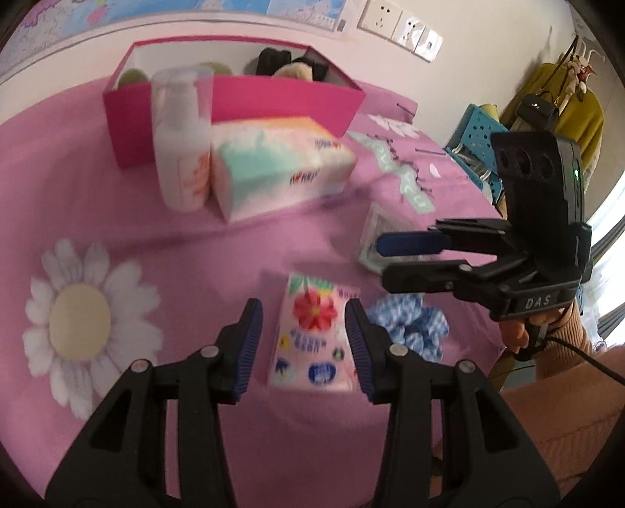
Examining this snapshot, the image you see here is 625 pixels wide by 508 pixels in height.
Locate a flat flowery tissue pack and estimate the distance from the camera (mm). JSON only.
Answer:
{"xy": [312, 336], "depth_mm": 132}

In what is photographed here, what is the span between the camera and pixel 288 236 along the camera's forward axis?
0.200 metres

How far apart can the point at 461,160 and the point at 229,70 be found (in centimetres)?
86.0

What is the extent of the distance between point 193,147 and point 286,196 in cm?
8.5

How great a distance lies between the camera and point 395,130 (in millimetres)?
437

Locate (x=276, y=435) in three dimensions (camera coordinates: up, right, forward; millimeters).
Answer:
(-115, -16, 112)

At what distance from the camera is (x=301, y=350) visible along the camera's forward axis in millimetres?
126

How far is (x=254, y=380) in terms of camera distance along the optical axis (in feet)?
0.426

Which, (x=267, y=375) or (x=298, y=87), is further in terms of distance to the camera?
(x=298, y=87)

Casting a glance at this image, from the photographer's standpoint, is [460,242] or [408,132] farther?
[408,132]

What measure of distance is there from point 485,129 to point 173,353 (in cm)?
96.4

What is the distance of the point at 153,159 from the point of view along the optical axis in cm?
20.3

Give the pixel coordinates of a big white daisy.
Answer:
(74, 324)

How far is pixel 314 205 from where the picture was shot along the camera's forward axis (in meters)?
0.227

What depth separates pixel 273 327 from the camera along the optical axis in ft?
0.506

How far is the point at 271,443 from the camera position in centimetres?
10.7

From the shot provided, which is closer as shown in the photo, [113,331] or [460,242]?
[113,331]

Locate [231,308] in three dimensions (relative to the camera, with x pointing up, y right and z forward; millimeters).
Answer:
(-43, -48, 153)

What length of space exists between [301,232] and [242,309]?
8.5cm
